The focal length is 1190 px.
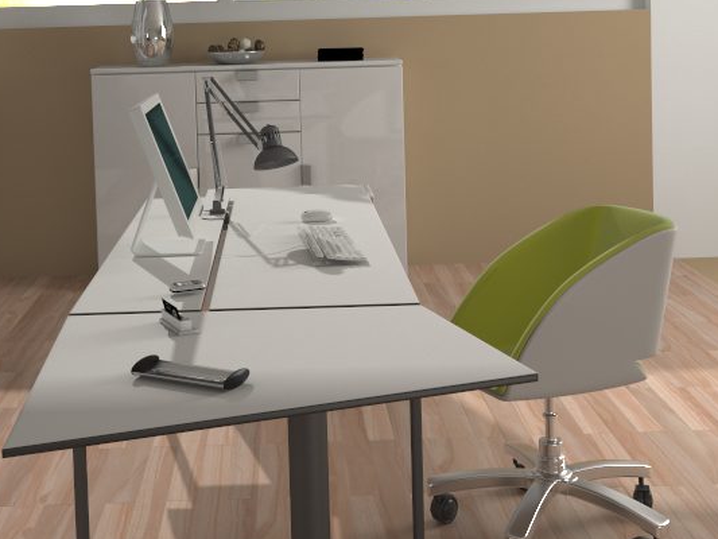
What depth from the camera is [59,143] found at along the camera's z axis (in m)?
6.07

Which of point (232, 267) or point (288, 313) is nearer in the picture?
point (288, 313)

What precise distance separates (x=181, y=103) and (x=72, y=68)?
2.37 feet

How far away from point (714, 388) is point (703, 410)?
24 cm

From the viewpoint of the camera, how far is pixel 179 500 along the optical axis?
347cm

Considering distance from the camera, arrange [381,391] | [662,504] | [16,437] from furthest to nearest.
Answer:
1. [662,504]
2. [381,391]
3. [16,437]

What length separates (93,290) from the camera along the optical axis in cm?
293

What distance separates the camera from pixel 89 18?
603 cm

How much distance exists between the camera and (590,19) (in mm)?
6109

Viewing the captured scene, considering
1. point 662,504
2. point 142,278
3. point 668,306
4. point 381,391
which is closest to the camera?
point 381,391

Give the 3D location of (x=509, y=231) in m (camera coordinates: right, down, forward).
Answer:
(0.79, -0.21, 6.33)

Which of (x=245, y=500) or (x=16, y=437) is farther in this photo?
(x=245, y=500)

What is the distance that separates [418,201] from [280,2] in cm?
127

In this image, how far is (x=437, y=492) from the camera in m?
3.26

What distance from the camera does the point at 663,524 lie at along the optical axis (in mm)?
3020

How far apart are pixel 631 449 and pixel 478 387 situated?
1739 mm

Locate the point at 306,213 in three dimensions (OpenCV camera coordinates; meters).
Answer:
(-0.17, -0.18, 3.76)

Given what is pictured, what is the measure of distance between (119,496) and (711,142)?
13.1 feet

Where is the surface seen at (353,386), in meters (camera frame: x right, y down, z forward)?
(-0.01, 0.20, 2.20)

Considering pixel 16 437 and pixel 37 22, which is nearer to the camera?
pixel 16 437

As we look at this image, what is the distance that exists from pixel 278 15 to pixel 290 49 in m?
0.21

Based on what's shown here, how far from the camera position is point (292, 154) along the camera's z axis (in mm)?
3548

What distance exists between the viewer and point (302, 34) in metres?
6.03
